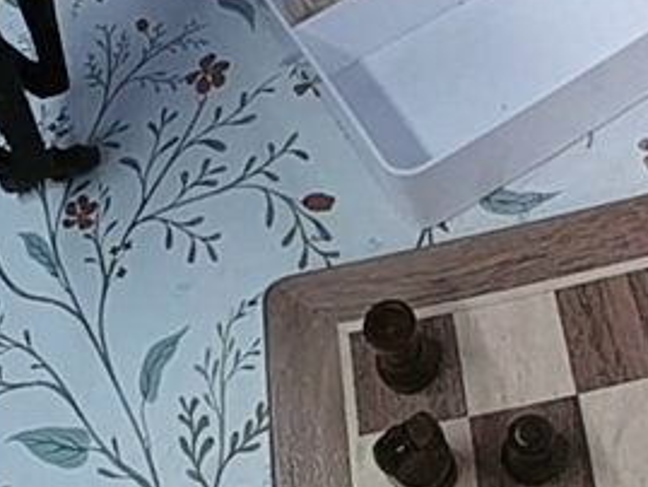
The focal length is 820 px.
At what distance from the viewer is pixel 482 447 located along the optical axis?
209mm

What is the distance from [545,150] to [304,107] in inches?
3.70

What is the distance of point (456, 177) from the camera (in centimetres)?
25.1

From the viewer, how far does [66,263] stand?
302 mm

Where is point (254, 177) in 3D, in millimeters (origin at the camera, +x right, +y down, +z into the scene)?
(-25, -24, 299)

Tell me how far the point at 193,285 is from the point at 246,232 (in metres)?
0.026

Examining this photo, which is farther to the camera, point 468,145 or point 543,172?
point 543,172

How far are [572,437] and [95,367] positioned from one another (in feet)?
0.530

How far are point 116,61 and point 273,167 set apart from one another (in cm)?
10.0

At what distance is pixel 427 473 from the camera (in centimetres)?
18.6

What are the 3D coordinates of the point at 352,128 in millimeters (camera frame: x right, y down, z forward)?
(10, -37, 265)

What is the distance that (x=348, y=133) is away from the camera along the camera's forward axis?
28.6 cm

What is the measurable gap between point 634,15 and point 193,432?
21.7 cm

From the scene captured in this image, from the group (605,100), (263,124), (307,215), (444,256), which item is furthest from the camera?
(263,124)

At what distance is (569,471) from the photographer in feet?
0.658

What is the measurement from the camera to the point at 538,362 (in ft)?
0.708

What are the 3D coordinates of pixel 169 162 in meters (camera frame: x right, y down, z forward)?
(-0.059, -0.031, 0.312)

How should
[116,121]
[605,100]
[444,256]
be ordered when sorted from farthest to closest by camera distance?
[116,121]
[605,100]
[444,256]

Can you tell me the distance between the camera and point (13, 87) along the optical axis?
24.7cm

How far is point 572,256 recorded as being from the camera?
0.746ft

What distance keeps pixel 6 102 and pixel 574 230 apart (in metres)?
0.180

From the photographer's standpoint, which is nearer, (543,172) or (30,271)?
(543,172)

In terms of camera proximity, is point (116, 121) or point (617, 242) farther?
point (116, 121)
